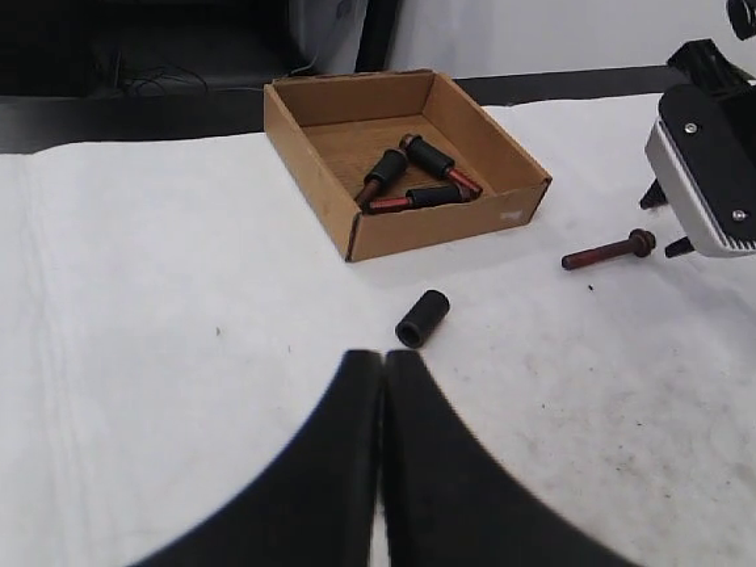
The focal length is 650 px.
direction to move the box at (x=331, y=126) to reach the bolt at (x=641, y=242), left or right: right
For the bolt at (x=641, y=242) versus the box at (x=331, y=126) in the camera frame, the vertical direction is down.
